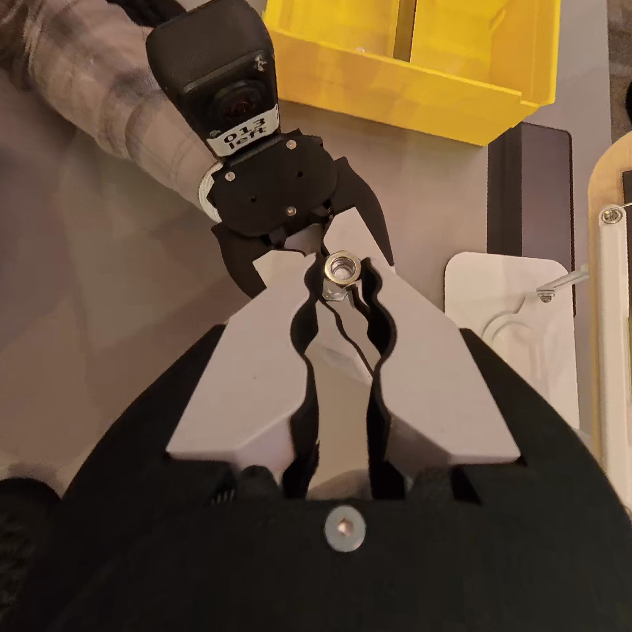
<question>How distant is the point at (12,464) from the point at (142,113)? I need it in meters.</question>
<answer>0.328</answer>
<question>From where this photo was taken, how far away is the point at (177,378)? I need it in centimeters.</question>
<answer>8.2</answer>
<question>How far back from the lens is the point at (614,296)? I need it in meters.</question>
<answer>0.207</answer>
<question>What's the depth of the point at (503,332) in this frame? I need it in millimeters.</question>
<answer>376</answer>
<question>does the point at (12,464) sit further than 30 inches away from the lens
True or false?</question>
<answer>False.</answer>
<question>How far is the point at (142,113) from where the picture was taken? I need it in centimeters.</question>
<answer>27.2</answer>
